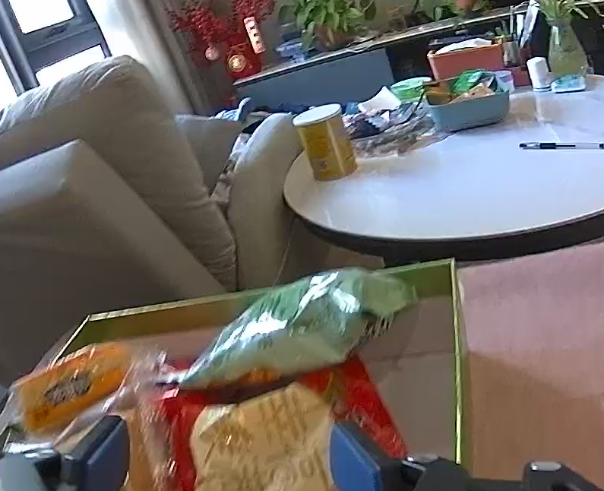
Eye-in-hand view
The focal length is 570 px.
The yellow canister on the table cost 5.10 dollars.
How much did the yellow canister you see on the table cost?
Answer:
5.10 dollars
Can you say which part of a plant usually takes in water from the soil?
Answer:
The roots
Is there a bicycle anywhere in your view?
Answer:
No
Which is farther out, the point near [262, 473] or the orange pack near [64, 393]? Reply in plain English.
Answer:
The orange pack, by depth.
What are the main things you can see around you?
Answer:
Sofa, round table, box of packs, canister, pen, plants
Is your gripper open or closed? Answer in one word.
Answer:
Open
